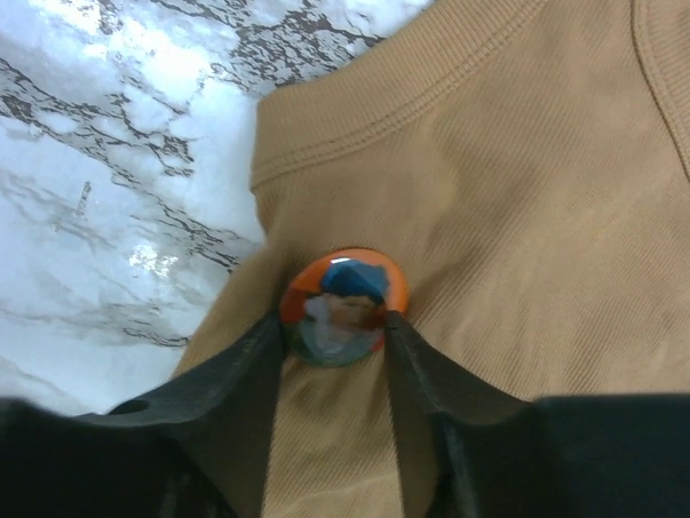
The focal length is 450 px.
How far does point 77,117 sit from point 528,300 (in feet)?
0.51

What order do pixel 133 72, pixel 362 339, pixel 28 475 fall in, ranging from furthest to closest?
1. pixel 362 339
2. pixel 133 72
3. pixel 28 475

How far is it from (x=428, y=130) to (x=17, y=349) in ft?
0.48

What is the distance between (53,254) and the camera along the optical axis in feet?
0.45

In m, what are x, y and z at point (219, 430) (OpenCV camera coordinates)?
(-0.021, 0.028, 0.074)

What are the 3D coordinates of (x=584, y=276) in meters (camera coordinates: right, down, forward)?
(0.087, 0.006, 0.161)

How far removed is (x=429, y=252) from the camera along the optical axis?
0.15 m

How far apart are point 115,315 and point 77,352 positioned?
18 mm

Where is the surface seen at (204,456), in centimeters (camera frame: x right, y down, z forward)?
(-2.1, 3.0, 6.7)

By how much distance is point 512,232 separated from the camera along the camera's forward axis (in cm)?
15.0

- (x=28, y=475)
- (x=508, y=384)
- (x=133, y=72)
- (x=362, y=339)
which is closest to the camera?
(x=28, y=475)

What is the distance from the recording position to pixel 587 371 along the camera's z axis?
0.17 metres

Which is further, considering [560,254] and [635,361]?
[635,361]

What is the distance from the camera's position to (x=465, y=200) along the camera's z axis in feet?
0.48

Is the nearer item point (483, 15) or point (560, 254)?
point (483, 15)

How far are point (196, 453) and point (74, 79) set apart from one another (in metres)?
0.11

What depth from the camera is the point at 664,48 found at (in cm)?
14.0

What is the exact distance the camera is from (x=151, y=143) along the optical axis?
13.1 centimetres

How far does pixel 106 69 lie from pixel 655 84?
0.17m

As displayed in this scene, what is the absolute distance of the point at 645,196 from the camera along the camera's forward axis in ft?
0.51

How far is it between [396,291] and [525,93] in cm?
7.4

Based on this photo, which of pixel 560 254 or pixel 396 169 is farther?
pixel 560 254

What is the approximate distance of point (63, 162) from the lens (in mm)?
129
